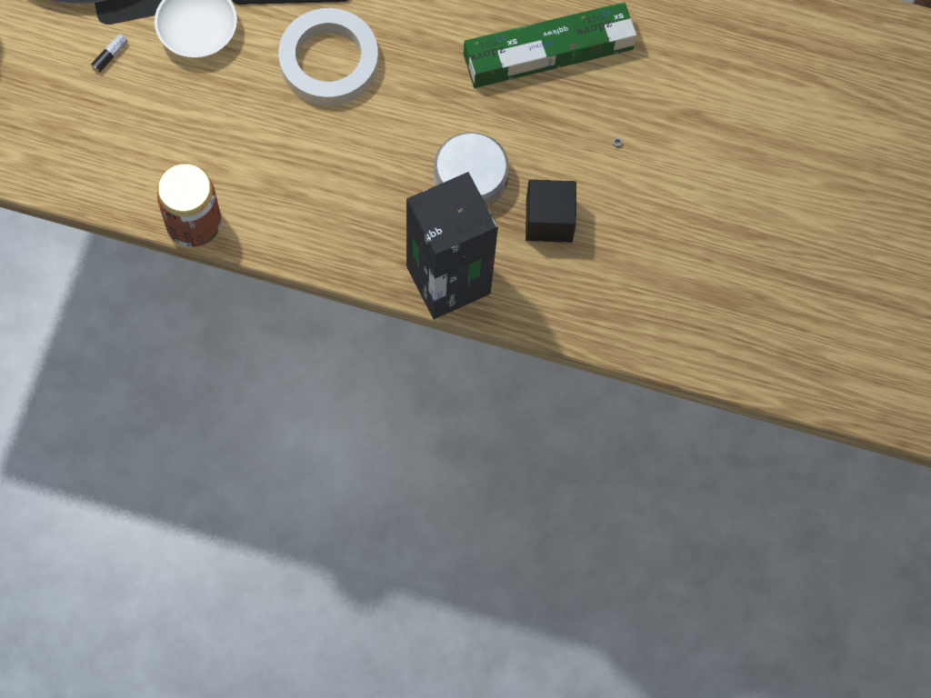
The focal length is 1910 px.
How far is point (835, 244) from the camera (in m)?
2.165
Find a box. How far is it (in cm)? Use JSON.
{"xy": [549, 44], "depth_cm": 219.7}
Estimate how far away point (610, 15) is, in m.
2.212
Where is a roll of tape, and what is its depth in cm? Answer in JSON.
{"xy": [322, 25], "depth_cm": 221.8}
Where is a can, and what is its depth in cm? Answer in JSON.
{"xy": [475, 160], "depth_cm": 214.9}
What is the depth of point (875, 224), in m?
2.175
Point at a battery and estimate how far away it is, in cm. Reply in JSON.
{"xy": [109, 53], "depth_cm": 220.4}
